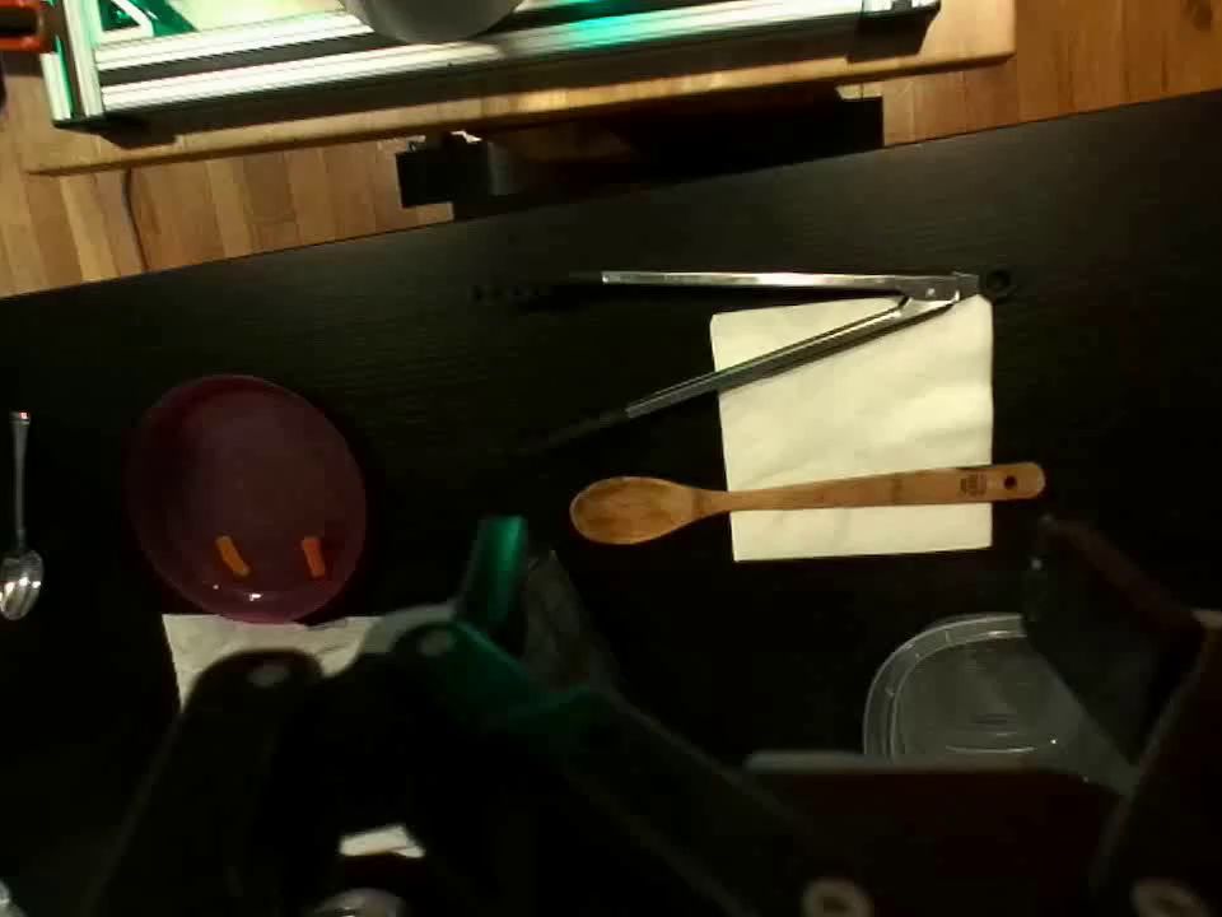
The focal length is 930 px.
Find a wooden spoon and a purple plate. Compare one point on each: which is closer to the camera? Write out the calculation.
Wooden spoon: pixel (805, 494), depth ≈ 61.0 cm
Purple plate: pixel (246, 447), depth ≈ 68.1 cm
Depths: 61.0 < 68.1
Closer: wooden spoon
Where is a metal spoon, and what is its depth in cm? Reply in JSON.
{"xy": [21, 522], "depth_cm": 72.8}
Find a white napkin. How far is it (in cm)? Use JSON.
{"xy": [858, 422], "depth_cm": 59.4}
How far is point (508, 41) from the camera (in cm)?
50.9
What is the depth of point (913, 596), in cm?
61.4
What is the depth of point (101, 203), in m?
1.49
